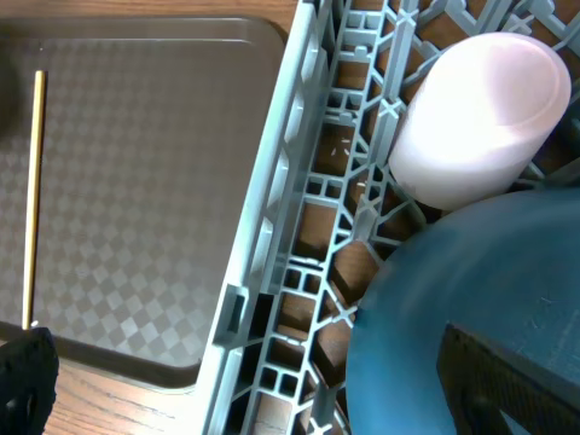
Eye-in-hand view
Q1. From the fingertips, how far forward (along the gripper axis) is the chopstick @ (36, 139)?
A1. ~28.5 centimetres

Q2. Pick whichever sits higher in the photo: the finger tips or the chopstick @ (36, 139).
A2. The chopstick @ (36, 139)

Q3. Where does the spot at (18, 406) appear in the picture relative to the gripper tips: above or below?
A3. Below

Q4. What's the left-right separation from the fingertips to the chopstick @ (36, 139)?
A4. Left 18.8 centimetres

